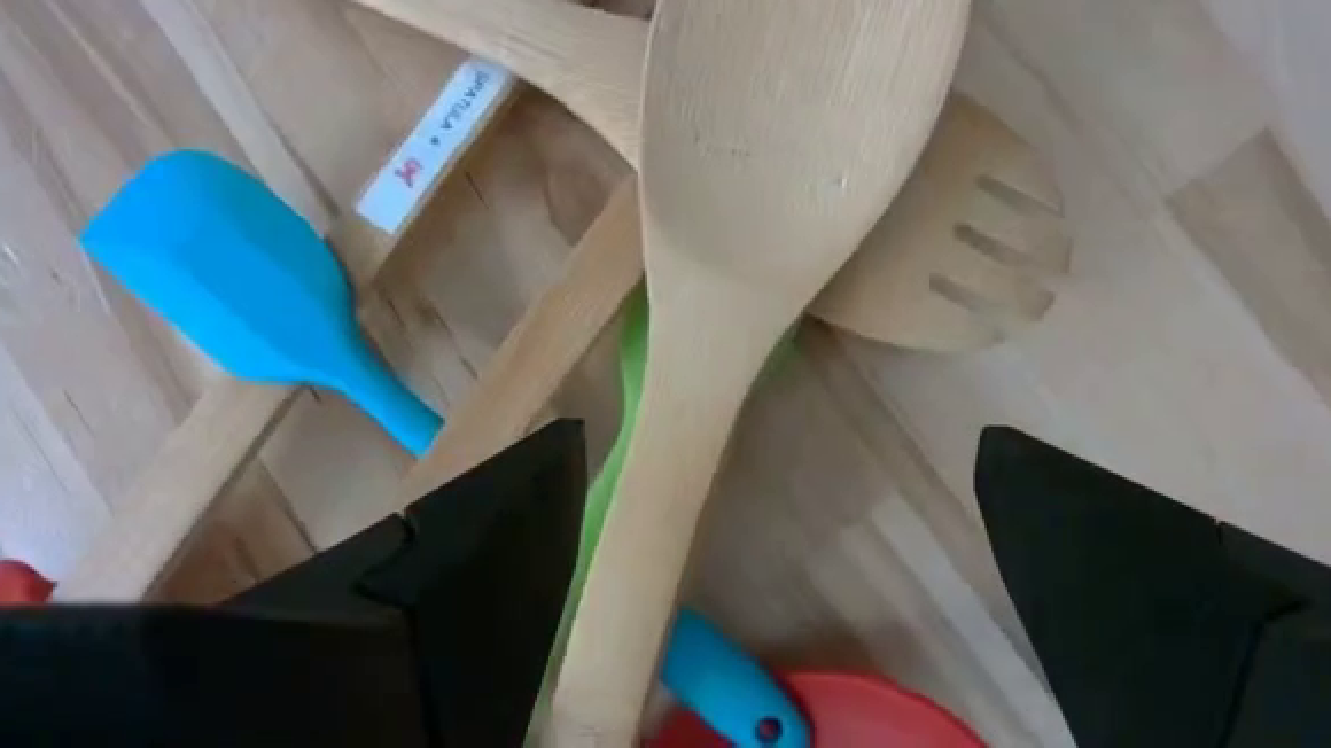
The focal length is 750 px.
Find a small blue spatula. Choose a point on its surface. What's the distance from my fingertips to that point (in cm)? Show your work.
Where the fingertips would meet: at (787, 472), depth ~ 11.0 cm
Small blue spatula: at (244, 292), depth ~ 16.7 cm
Ahead = object depth - fingertip depth = 16.7 - 11.0 = 5.7 cm
Right of the fingertips ~ -11.7 cm
Down from the fingertips ~ -3.0 cm
Straight-line distance = sqrt(ahead**2 + right**2 + down**2) = sqrt(5.7**2 + (-11.7)**2 + (-3.0)**2) = 13.4 cm
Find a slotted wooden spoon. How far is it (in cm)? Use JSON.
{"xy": [783, 152], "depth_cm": 14.8}
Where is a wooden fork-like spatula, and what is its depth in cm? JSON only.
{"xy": [978, 255], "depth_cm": 15.5}
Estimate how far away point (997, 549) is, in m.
0.101
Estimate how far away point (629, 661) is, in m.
0.156
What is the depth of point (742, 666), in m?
0.171
